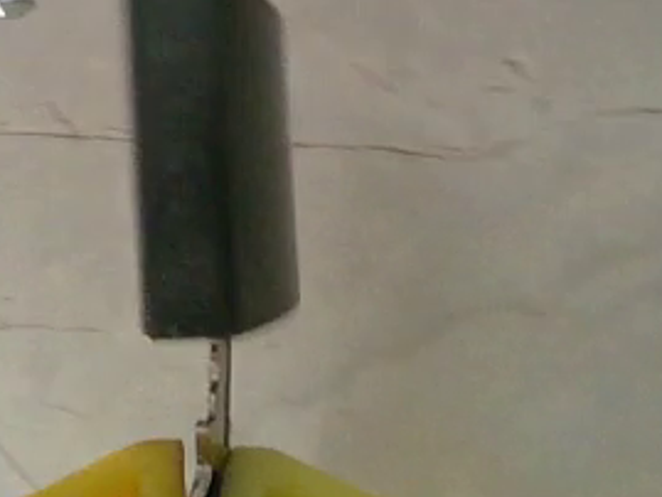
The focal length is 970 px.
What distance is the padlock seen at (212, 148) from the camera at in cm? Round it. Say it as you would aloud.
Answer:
seven centimetres
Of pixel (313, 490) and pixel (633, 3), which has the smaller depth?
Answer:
pixel (313, 490)
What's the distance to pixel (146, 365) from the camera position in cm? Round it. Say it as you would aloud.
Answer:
thirteen centimetres
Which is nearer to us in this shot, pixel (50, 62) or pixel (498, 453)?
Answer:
pixel (498, 453)
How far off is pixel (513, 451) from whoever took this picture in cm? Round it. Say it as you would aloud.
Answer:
eleven centimetres
